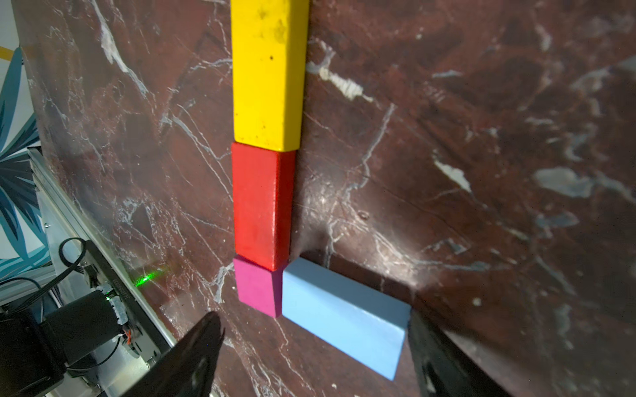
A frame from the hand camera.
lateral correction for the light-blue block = Right by 1.3 cm.
